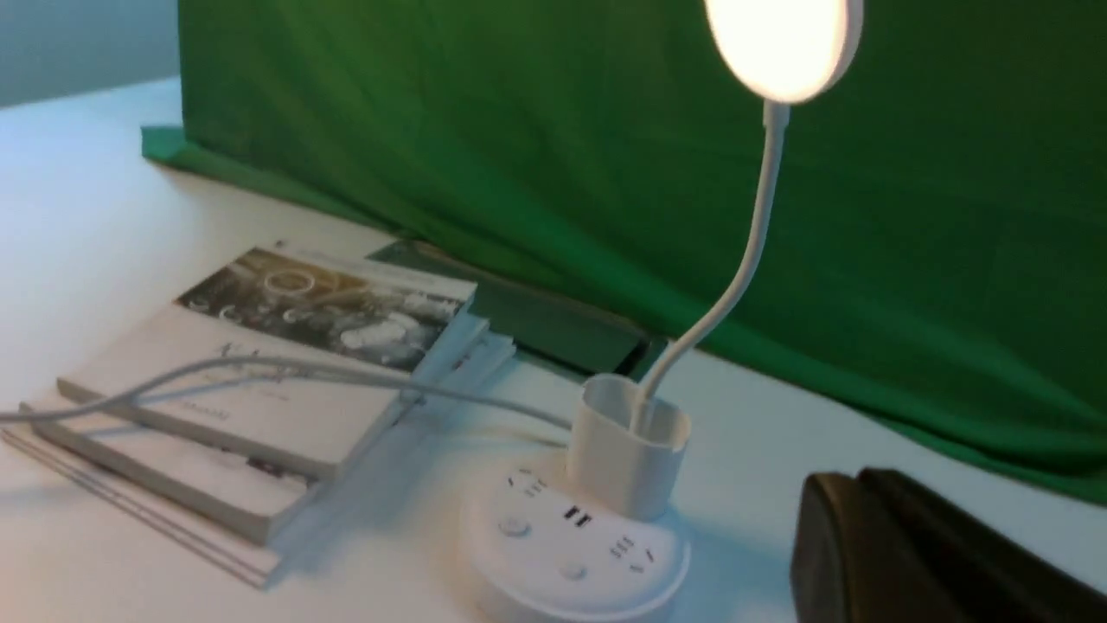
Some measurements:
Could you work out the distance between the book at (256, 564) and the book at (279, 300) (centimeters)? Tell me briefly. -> 20.5cm or so.
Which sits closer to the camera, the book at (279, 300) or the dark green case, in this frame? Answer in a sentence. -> It's the book.
